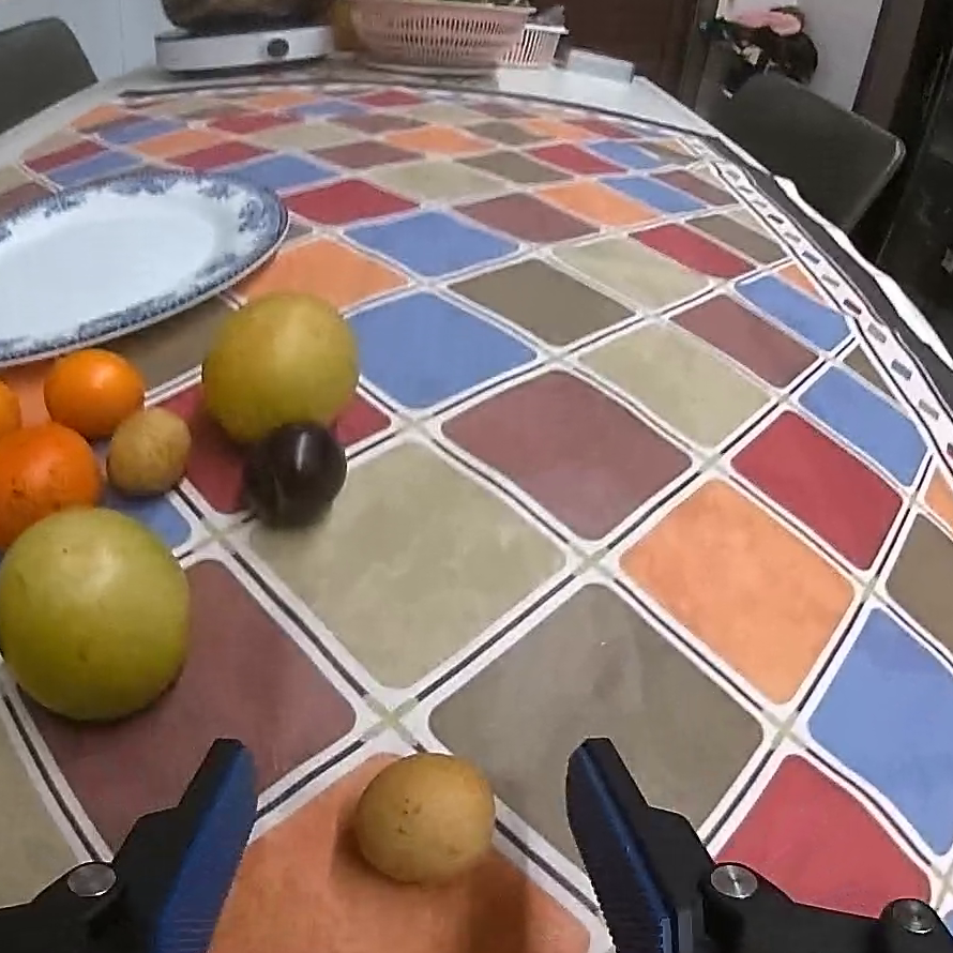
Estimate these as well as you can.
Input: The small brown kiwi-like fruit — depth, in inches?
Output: 4.8 in
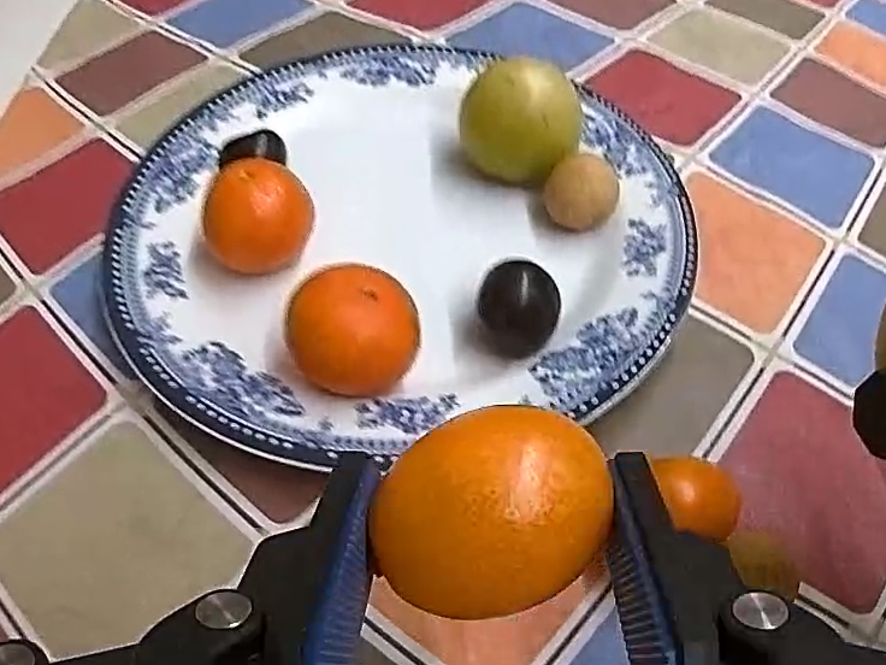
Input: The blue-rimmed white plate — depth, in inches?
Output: 11.2 in
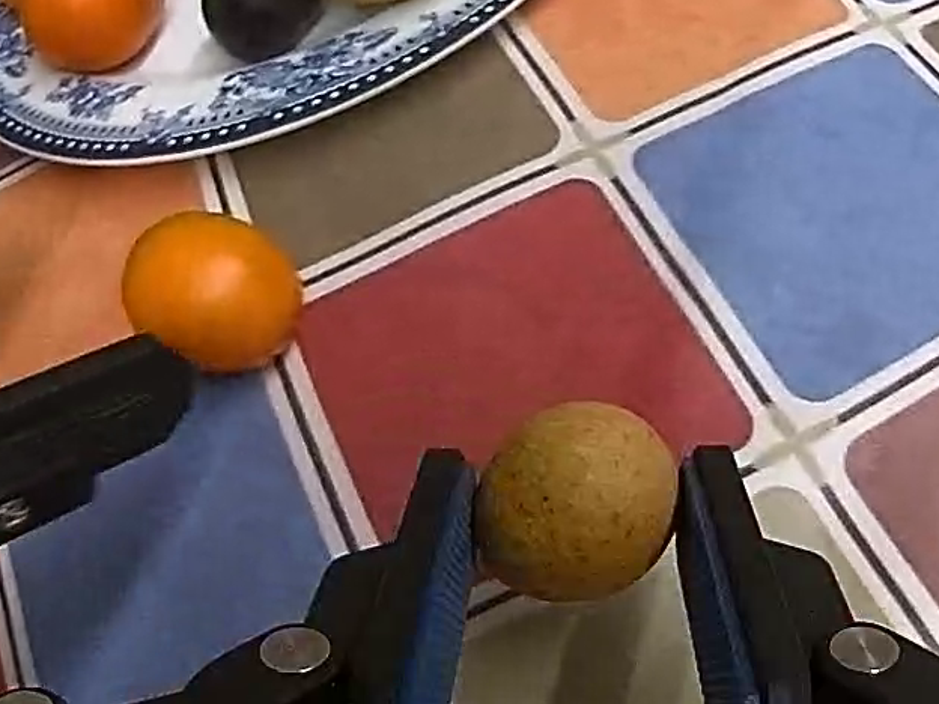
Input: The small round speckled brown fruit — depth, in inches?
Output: 4.4 in
